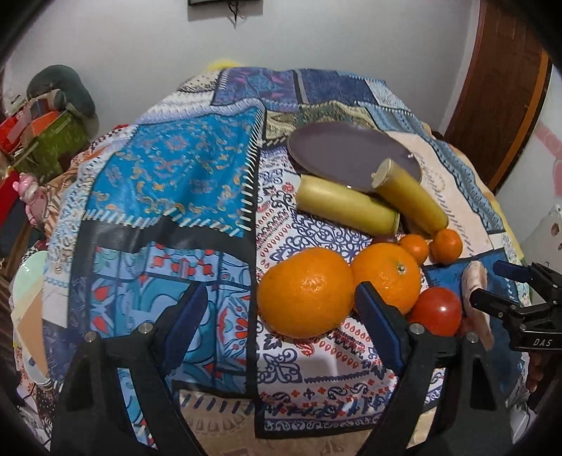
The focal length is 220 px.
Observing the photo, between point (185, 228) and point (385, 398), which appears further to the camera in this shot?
point (185, 228)

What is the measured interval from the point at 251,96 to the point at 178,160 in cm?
22.6

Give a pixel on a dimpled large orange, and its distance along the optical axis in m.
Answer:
(305, 292), 0.118 m

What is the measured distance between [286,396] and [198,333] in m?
0.076

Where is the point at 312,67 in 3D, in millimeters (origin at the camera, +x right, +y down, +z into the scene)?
(196, -1010, 1095)

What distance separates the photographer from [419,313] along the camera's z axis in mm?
128

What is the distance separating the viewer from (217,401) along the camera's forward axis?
0.109m

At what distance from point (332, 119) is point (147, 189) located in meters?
0.346

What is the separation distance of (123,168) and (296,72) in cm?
55.3

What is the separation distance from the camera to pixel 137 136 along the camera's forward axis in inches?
11.96

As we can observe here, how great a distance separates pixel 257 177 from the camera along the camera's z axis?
24.6cm

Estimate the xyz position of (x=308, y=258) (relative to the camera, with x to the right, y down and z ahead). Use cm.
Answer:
(1.7, 2.0, 13.1)

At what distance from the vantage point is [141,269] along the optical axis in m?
0.148

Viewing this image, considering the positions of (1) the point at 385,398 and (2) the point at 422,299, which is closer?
(1) the point at 385,398

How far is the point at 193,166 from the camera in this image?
0.733 ft

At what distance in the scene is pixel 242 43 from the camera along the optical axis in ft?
2.901

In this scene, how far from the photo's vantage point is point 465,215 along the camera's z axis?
0.779 feet

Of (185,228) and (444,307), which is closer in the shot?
(444,307)
